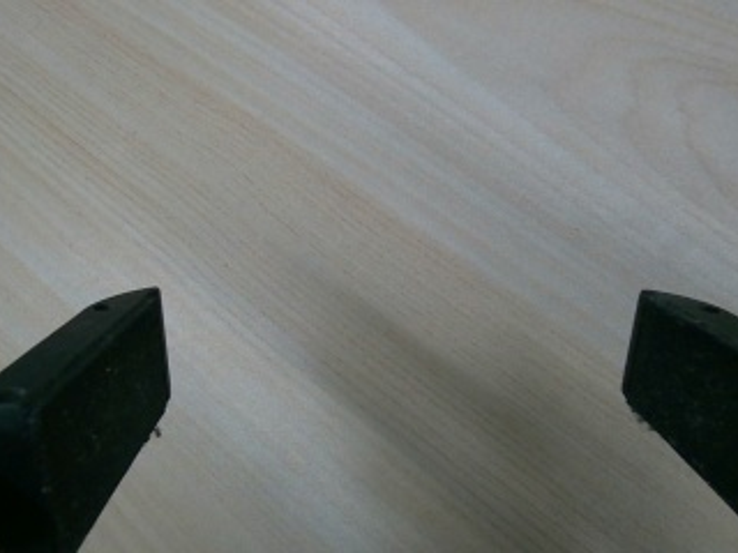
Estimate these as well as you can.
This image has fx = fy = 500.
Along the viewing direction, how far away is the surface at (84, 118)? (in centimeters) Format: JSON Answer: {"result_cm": 16.0}
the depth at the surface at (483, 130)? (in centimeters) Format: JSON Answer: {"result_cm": 13.9}
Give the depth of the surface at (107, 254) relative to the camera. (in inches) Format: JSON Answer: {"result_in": 6.0}
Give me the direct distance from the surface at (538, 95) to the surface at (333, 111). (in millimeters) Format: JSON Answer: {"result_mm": 57}
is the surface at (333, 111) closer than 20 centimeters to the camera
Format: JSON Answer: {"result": true}
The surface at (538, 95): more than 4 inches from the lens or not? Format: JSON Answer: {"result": true}
